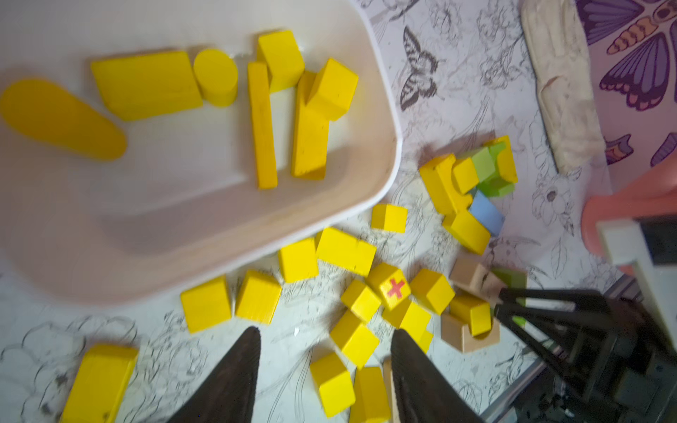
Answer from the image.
For someone behind the camera facing the same way, is the yellow block seen at 71,124 on their right-hand side?
Answer: no
If this photo were printed on thin paper and held up to a light, would the yellow block seen at 71,124 look to the left or right of the red cross when seen from the back?
Answer: right
If the yellow block seen at 71,124 were moved to exactly where the red cross is, would it look bigger in the photo?
Answer: no
Suppose a cable pulls the yellow block seen at 71,124 and the red cross toward the lens at the same speed. Does the yellow block seen at 71,124 arrive first?
Answer: yes
